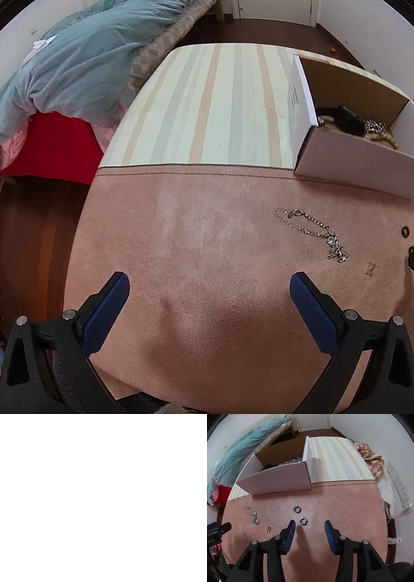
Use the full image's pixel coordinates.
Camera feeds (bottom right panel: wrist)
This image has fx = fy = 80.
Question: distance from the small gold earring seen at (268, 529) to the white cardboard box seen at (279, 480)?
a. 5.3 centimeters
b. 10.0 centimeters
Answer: b

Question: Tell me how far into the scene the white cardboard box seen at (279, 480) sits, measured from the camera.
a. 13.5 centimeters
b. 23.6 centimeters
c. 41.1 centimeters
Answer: a

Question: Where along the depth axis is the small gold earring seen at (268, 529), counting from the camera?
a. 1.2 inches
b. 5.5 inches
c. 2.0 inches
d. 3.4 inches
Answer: b

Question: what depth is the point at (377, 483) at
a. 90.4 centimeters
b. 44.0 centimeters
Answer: b

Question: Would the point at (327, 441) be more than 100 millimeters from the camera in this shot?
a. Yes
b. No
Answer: a

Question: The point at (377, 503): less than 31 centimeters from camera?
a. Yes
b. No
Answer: a

